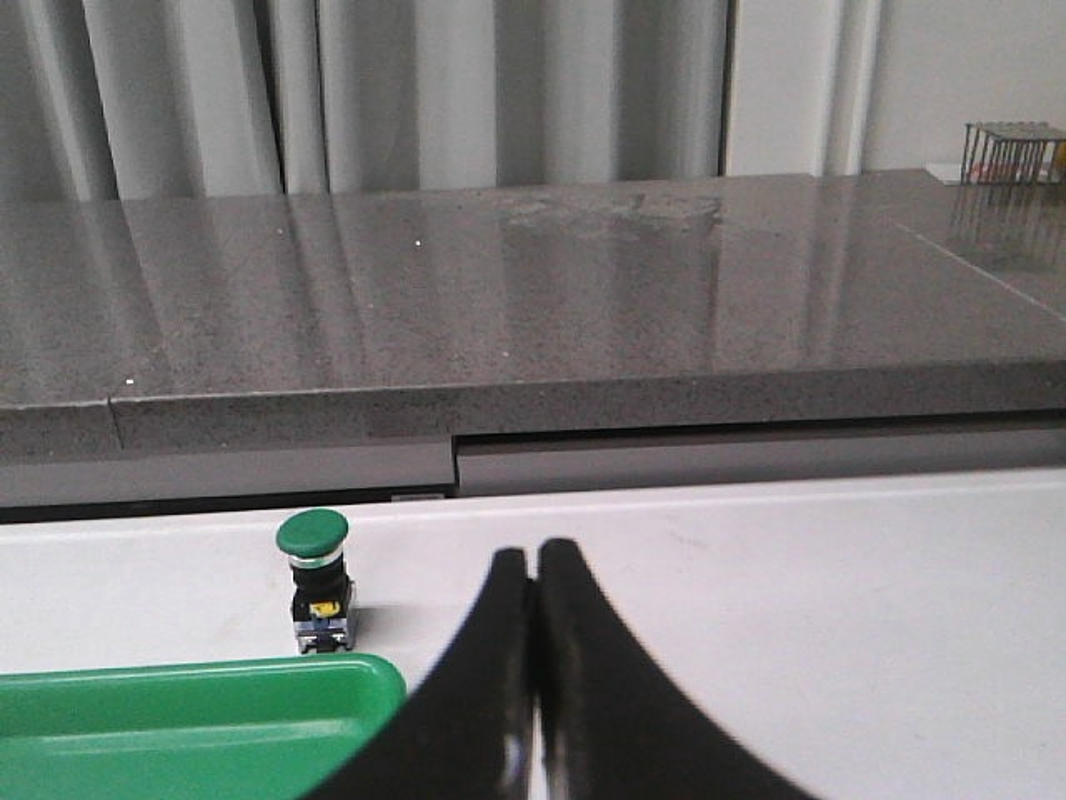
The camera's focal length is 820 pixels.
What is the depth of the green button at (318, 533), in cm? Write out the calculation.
Actual size ~ 3.8 cm
Endpoints: (277, 533), (345, 533)
Size in the image = 345 - 277 = 68 px
Distance from the camera = focal length * actual size / size in the image = 820 * 3.8 / 68 = 45.8 cm
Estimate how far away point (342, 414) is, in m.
0.563
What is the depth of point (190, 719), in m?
0.427
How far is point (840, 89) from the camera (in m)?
1.071
